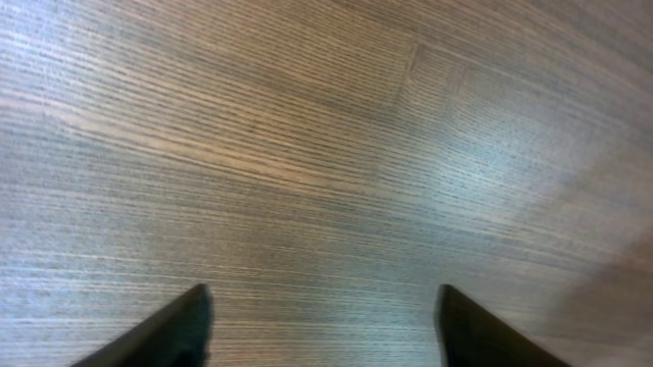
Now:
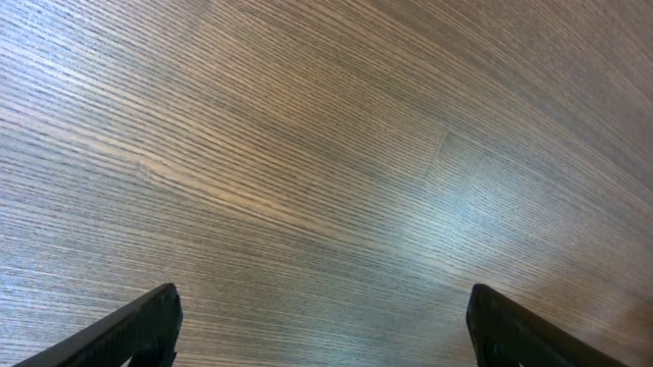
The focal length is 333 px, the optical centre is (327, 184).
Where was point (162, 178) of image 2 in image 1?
[77, 130]
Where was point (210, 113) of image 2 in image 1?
[118, 47]
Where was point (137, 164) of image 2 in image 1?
[42, 116]
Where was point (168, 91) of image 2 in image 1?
[60, 24]
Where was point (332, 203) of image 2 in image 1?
[285, 141]
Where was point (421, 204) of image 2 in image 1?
[396, 134]
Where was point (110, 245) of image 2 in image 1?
[34, 210]
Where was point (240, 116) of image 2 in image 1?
[155, 48]
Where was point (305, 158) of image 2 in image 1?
[244, 91]
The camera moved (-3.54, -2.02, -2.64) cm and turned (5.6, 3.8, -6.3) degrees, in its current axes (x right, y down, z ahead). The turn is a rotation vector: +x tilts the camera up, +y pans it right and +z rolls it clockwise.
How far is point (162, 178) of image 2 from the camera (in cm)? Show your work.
In image 1: (77, 130)
Lens distortion: small
Corrected for the turn = (77, 130) rotated by (-5.6, -3.8, 6.3) degrees = (51, 132)
Disparity in x = 51 − 162 = -111 px
Pixels from centre = 51 − 327 = -276 px
Depth = (focal length × move right − pixels from centre × move ahead) ÷ disparity = (333 × (-3.54) − (-276) × (-2.64)) ÷ (-111) = (-1178.82 − 728.64) ÷ (-111) = -1907.46 ÷ (-111) = 17.2 cm
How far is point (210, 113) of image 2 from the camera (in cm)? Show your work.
In image 1: (118, 47)
Lens distortion: small
Corrected for the turn = (118, 47) rotated by (-5.6, -3.8, 6.3) degrees = (110, 56)
Disparity in x = 110 − 210 = -100 px
Pixels from centre = 110 − 327 = -217 px
Depth = (focal length × move right − pixels from centre × move ahead) ÷ disparity = (333 × (-3.54) − (-217) × (-2.64)) ÷ (-100) = (-1178.82 − 572.88) ÷ (-100) = -1751.7 ÷ (-100) = 17.5 cm
